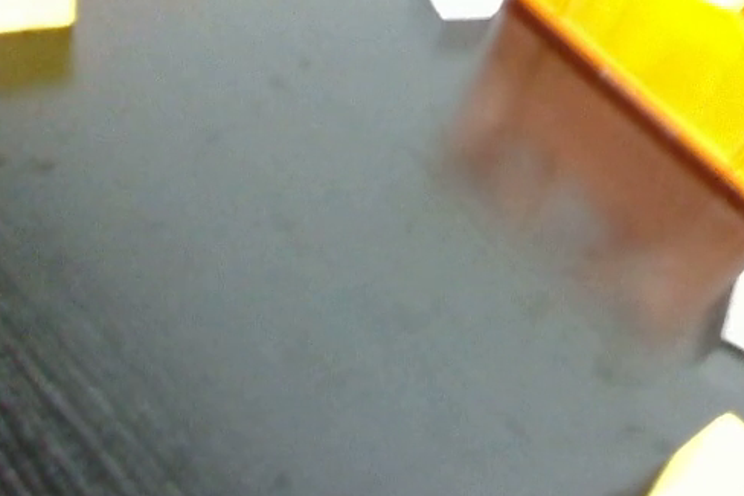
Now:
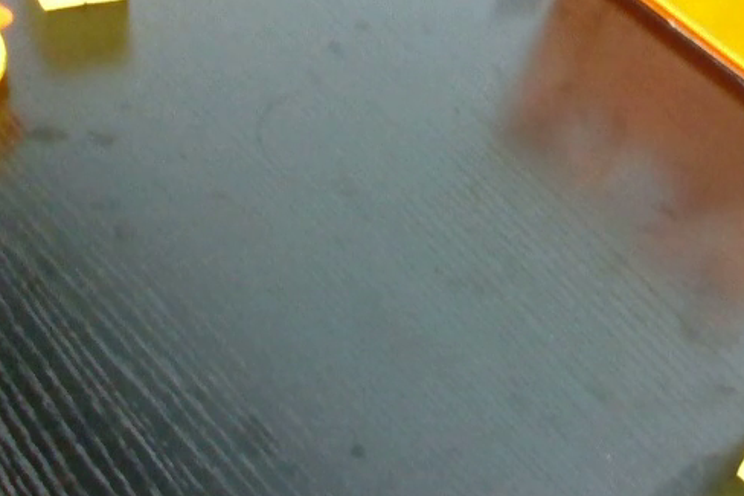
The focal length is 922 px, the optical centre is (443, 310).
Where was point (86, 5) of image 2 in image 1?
[28, 30]
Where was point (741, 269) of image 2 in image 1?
[656, 312]
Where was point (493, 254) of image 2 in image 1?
[423, 291]
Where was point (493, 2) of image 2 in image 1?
[433, 43]
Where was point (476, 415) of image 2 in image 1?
[399, 449]
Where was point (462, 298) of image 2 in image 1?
[391, 333]
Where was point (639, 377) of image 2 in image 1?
[556, 415]
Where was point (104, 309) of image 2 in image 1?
[39, 335]
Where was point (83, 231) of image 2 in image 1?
[20, 257]
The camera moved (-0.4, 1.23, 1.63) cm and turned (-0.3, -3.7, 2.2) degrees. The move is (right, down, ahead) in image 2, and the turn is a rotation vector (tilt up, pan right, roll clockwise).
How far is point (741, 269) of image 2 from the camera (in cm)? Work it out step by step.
Same point in image 1: (656, 312)
Lens distortion: small
With the camera's turn undone = (656, 312) rotated by (0.3, 3.7, -2.2) degrees = (720, 298)
Shift in y = 298 - 269 = 29 px
Pixels from centre = 298 - 310 = -12 px
Depth = (focal length * move down - pixels from centre * move ahead) / shift = (922 * 1.23 - (-12) * 1.63) / 29 = (1134.06 - (-19.56)) / 29 = 1153.62 / 29 = 39.8 cm
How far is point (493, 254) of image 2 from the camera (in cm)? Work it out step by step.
Same point in image 1: (423, 291)
Lens distortion: small
With the camera's turn undone = (423, 291) rotated by (0.3, 3.7, -2.2) degrees = (482, 286)
Shift in y = 286 - 254 = 32 px
Pixels from centre = 286 - 310 = -24 px
Depth = (focal length * move down - pixels from centre * move ahead) / shift = (922 * 1.23 - (-24) * 1.63) / 32 = (1134.06 - (-39.12)) / 32 = 1173.18 / 32 = 36.7 cm
